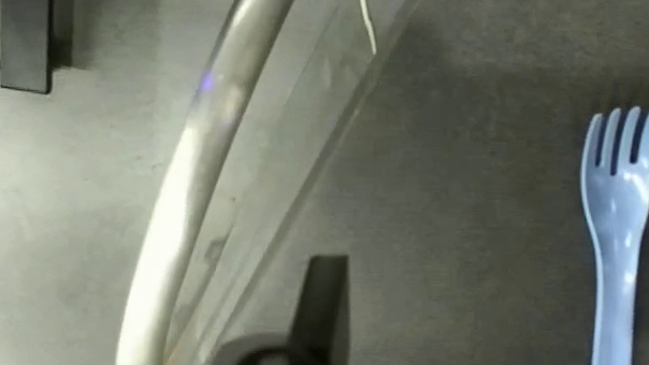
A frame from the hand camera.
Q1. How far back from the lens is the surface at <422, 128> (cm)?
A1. 28.0 cm

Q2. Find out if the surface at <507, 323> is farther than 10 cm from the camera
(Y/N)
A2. Y

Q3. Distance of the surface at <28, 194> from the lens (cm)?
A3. 135.5 cm

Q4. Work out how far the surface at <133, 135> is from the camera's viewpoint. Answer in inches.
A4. 52.1 in

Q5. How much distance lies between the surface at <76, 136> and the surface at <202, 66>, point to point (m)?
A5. 0.234 m

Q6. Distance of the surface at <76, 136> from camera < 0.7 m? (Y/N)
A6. N

